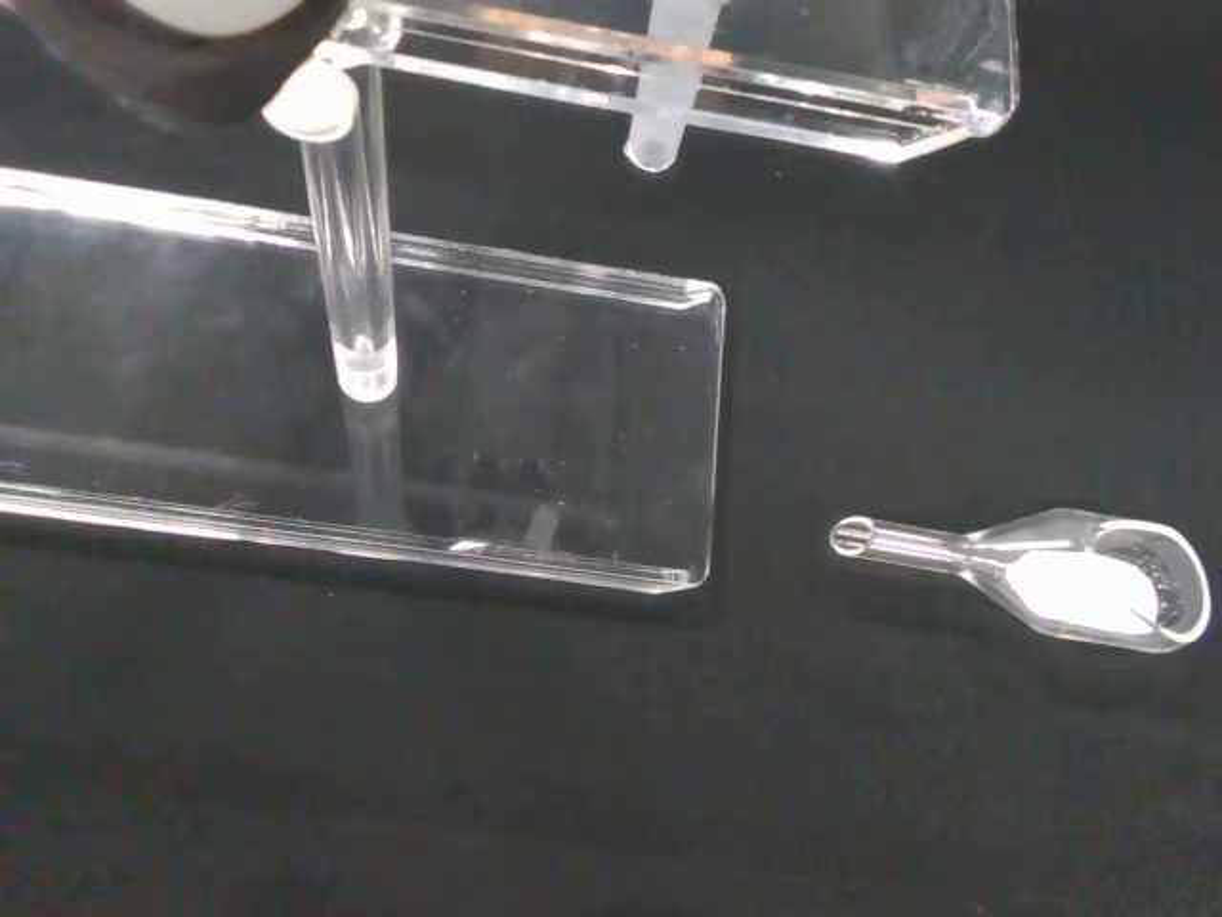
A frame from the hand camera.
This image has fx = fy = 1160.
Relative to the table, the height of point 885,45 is 18.3 cm.
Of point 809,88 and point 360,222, point 809,88 is higher.
